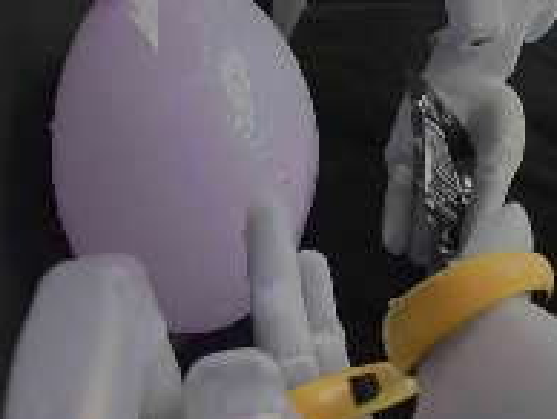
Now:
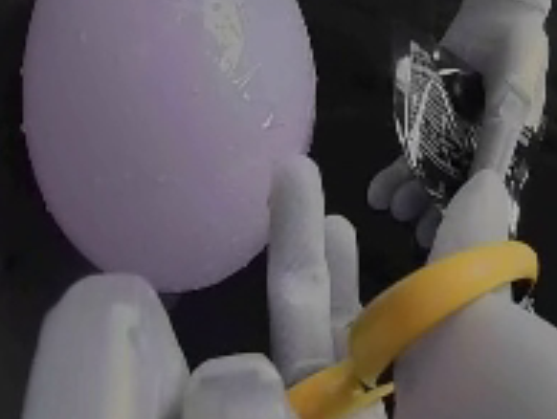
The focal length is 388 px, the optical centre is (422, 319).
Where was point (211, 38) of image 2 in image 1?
[228, 103]
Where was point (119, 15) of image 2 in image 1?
[146, 80]
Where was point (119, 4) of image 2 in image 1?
[146, 70]
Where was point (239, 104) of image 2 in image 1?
[253, 163]
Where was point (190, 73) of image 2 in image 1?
[211, 134]
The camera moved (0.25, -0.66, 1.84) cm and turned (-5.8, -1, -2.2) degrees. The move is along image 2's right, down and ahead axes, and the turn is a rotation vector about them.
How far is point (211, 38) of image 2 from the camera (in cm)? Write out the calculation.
Same point in image 1: (228, 103)
Lens distortion: too large to triangulate
Depth by eye: about 12.4 cm
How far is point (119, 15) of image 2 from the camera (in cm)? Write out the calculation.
Same point in image 1: (146, 80)
Lens distortion: too large to triangulate
Depth by eye: about 9.9 cm
